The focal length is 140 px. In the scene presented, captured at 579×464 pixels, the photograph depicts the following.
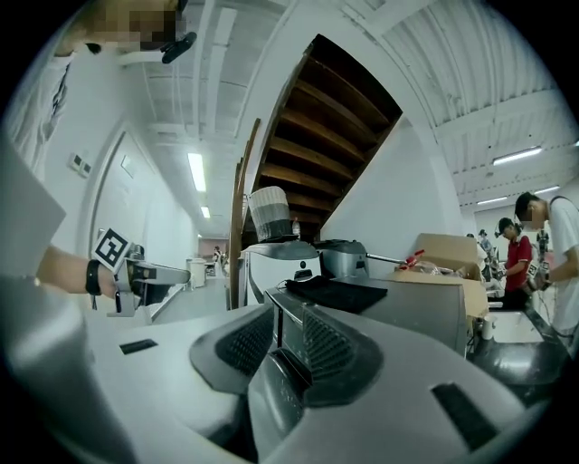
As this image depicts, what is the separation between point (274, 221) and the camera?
1.091m

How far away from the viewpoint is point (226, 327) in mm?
64

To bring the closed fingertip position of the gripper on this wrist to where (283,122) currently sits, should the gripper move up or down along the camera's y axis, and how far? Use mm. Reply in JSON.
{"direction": "up", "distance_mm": 1018}

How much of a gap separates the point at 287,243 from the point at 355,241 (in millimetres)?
826

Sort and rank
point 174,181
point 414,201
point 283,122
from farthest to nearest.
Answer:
1. point 174,181
2. point 414,201
3. point 283,122

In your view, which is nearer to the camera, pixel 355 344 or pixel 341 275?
pixel 355 344

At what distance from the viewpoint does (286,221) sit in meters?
1.126

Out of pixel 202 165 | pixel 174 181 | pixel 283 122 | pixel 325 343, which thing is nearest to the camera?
pixel 325 343

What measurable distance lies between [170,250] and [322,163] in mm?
3073

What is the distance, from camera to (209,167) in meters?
2.130

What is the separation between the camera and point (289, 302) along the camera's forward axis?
40.6 centimetres

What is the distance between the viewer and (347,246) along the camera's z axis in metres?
1.306

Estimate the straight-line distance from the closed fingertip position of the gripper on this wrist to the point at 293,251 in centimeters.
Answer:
80.8

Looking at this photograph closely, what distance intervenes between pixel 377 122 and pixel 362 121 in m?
0.198

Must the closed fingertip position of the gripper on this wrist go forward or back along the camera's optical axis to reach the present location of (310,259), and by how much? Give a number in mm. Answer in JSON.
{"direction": "forward", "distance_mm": 865}

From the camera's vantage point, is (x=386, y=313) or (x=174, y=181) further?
(x=174, y=181)

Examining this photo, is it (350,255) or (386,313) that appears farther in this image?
(350,255)

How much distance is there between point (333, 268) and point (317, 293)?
0.930 m

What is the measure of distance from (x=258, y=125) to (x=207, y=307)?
2.882m

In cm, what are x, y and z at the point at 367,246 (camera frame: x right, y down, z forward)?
(99.4, 14.6, 158.9)

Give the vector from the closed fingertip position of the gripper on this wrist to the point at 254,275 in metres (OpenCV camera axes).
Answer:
(-0.238, 0.233, 0.818)

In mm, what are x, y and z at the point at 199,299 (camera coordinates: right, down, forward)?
(-1886, 1362, 2399)

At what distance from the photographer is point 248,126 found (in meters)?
1.250

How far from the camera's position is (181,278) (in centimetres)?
21.5

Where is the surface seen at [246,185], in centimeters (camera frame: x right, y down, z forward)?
(-62.8, -72.0, 188.3)

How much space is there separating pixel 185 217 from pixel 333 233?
12.170 ft
